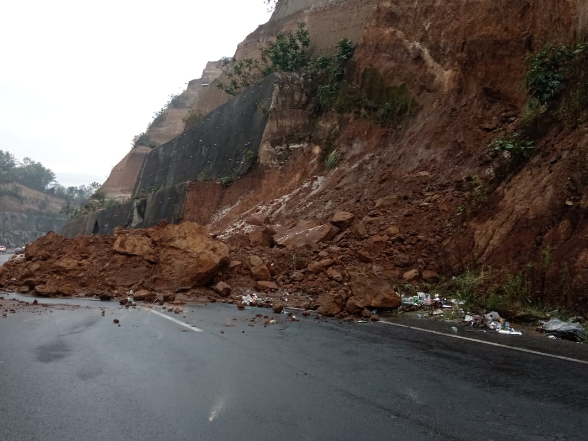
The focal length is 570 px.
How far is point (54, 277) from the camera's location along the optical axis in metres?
15.5

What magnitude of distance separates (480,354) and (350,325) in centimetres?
291

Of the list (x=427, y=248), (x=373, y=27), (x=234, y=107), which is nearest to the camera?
(x=427, y=248)

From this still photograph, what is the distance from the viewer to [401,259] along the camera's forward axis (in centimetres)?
1362

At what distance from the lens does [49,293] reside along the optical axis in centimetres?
1427

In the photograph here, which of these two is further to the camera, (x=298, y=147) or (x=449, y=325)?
(x=298, y=147)

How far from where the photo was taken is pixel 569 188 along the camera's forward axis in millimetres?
11117

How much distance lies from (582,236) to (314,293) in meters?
5.66

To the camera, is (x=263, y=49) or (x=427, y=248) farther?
(x=263, y=49)

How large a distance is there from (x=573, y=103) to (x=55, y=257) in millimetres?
14741

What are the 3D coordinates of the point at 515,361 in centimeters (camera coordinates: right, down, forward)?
(257, 163, 676)

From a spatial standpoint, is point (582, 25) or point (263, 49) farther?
point (263, 49)

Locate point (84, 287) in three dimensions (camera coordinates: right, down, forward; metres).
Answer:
(-5.65, 1.80, 15.08)

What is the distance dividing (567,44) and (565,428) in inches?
513

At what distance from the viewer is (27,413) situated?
4.71 metres

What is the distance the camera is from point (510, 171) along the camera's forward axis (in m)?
13.6

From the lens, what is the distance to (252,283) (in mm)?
14666

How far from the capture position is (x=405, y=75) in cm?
2129

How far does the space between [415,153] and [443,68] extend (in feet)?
12.9

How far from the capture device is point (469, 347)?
25.1ft

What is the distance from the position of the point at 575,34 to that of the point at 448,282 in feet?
24.9

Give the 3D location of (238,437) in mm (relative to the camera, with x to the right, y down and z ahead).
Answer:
(-417, 1613, 4245)

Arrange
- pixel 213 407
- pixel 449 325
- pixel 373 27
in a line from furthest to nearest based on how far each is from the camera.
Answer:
1. pixel 373 27
2. pixel 449 325
3. pixel 213 407
